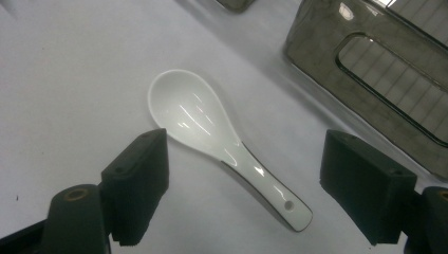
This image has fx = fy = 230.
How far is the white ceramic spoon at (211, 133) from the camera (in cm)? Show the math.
Physical size: about 13.6 cm
Opposite edges: (156, 78), (306, 227)
Size in pixels = sqrt((306 - 156)^2 + (227 - 78)^2) = 211 px
Depth = focal length * physical size / size in pixels = 230 * 13.6 / 211 = 14.8 cm
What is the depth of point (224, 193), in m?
0.155
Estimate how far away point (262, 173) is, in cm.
15.2
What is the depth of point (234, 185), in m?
0.156
